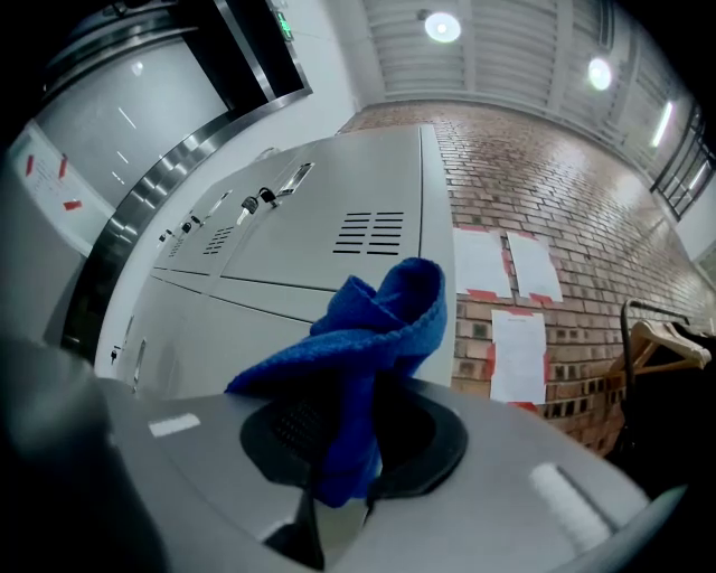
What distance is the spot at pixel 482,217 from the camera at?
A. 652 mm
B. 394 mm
A. 652 mm
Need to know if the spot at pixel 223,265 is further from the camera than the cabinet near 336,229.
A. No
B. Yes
B. Yes
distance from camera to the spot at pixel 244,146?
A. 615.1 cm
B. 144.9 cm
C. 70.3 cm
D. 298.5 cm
C. 70.3 cm
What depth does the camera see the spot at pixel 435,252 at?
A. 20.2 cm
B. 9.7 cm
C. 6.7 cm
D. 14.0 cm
D. 14.0 cm
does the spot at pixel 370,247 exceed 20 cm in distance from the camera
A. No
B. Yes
A. No
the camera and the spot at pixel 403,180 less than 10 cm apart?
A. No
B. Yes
A. No
